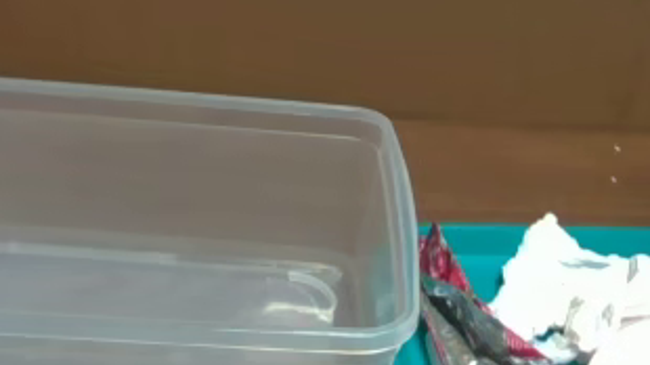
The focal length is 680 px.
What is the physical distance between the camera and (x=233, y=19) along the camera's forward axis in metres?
0.581

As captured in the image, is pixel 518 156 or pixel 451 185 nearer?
pixel 451 185

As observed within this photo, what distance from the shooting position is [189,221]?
0.396 meters

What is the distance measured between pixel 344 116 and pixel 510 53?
0.302 metres

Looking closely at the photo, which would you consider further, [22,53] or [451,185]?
[22,53]

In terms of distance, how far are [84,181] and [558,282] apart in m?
0.276

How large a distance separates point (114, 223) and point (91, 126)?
2.44 inches

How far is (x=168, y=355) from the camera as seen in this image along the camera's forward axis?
0.212m

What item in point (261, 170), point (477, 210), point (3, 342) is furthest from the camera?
point (477, 210)

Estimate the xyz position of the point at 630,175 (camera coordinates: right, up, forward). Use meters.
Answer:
(0.257, 0.006, 0.559)

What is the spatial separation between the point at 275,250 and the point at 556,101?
1.156 feet

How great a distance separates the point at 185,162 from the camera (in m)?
0.376

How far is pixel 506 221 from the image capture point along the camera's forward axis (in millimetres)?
479

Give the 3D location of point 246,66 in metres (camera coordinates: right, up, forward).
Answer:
(-0.067, 0.101, 0.601)

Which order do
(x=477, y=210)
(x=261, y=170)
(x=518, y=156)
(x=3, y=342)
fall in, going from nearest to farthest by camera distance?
(x=3, y=342), (x=261, y=170), (x=477, y=210), (x=518, y=156)

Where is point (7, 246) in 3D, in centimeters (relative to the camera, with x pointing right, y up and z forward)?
(-18.1, -3.7, 39.8)

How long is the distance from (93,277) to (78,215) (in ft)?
0.126

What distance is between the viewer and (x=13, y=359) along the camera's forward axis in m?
0.213

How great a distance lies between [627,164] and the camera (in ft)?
1.900

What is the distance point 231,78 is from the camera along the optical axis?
606 millimetres

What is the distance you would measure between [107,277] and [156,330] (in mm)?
188

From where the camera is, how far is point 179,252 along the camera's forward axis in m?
0.401

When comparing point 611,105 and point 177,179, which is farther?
point 611,105
